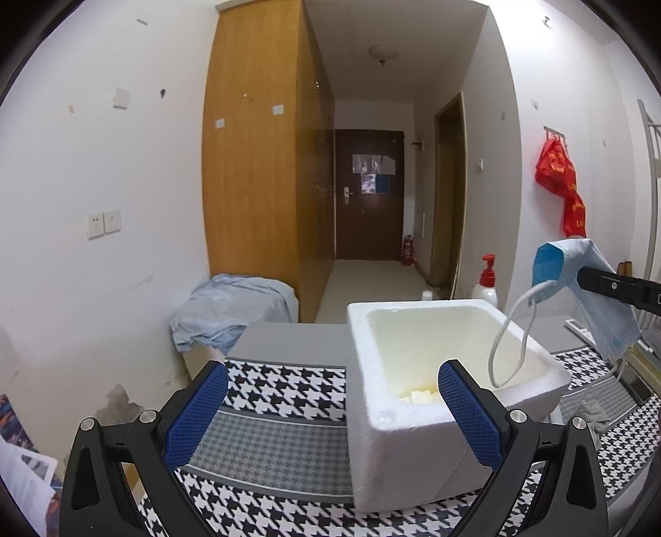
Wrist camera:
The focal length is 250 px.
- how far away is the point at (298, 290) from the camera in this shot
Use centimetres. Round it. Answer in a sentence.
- Relative to the camera, the point at (298, 290) sits at a depth of 149 centimetres.
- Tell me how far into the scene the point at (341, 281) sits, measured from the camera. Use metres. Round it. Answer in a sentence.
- From where the picture was taken, the point at (341, 281) is about 3.04 metres away.
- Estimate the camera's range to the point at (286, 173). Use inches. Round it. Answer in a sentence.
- The distance between the lens and the point at (286, 173) is 49 inches.
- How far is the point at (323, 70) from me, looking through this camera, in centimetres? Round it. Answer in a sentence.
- The point at (323, 70) appears at a camera distance of 192 centimetres.
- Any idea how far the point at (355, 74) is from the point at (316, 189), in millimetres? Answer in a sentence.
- The point at (355, 74) and the point at (316, 189) sit about 1787 millimetres from each other.
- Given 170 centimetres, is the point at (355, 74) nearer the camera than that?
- no
